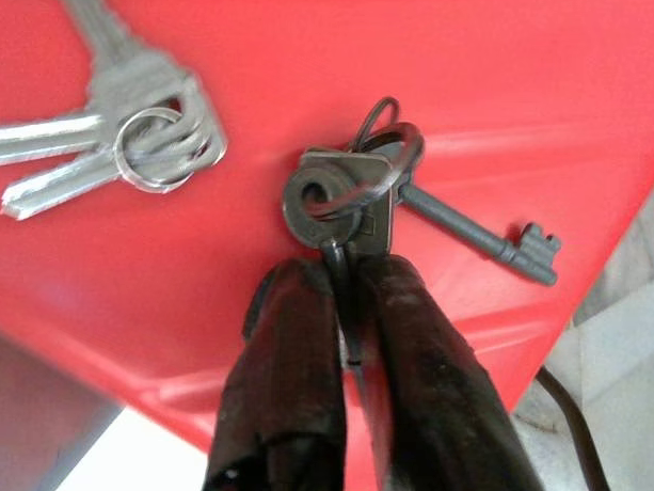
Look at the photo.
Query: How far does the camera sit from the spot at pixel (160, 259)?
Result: I'd say 9.8 centimetres.
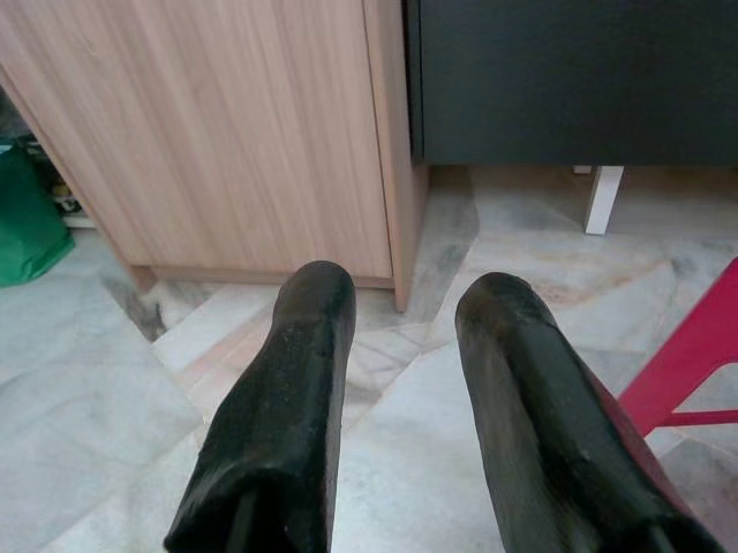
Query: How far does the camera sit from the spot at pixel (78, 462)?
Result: I'd say 74.3 centimetres.
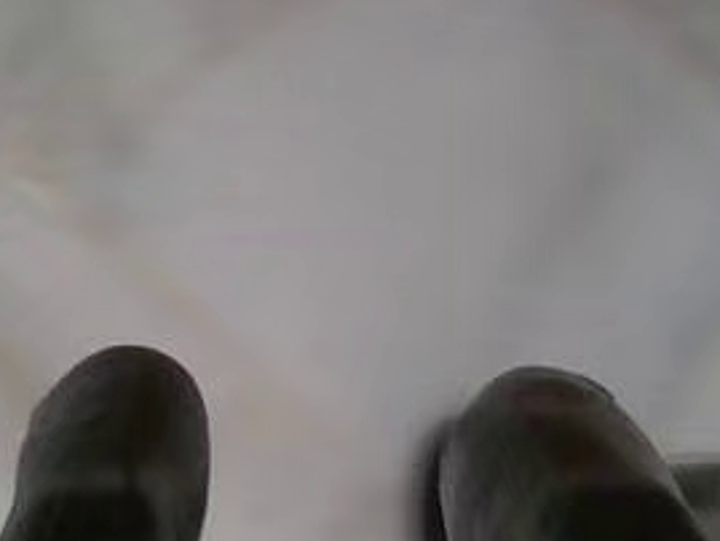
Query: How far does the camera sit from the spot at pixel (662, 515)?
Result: I'd say 7.5 centimetres.
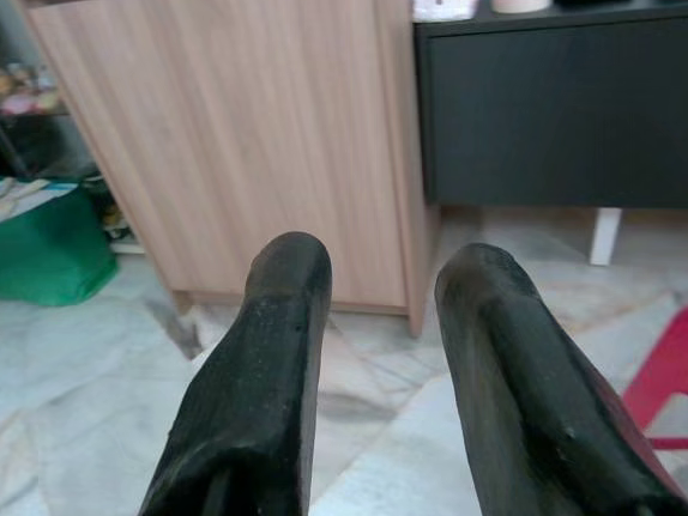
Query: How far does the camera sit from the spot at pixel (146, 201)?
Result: I'd say 96.2 centimetres.
